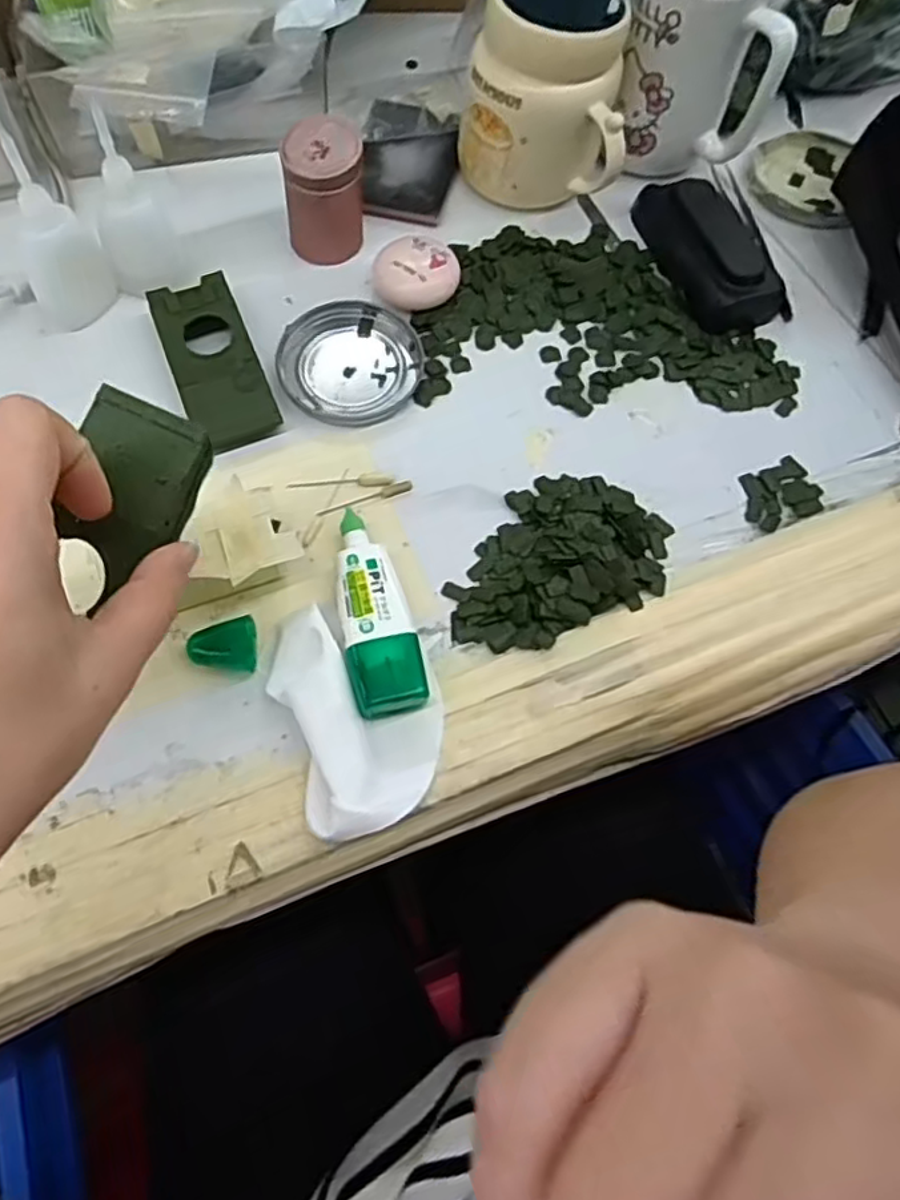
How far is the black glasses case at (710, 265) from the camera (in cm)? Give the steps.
Endpoints: (653, 183), (752, 332)
True size ≈ 10.4 cm
Size in the image = √((752 − 653)² + (332 − 183)²) = 179 px
Focal length ≈ 760 px
Depth = focal length × true size / size in the image = 760 × 10.4 / 179 = 44.2 cm
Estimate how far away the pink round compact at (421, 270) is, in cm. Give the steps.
Endpoints: (370, 275), (461, 275)
True size ≈ 5.2 cm
Size in the image = 461 − 370 = 91 px
Depth = focal length × true size / size in the image = 760 × 5.2 / 91 = 43.4 cm
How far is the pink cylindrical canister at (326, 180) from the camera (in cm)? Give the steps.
Endpoints: (322, 114), (321, 266)
True size ≈ 8.8 cm
Size in the image = √((322 − 321)² + (266 − 114)²) = 152 px
Depth = focal length × true size / size in the image = 760 × 8.8 / 152 = 44.0 cm
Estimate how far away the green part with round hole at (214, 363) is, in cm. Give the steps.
Endpoints: (183, 288), (245, 447)
True size ≈ 9.3 cm
Size in the image = √((245 − 183)² + (447 − 288)²) = 171 px
Depth = focal length × true size / size in the image = 760 × 9.3 / 171 = 41.3 cm
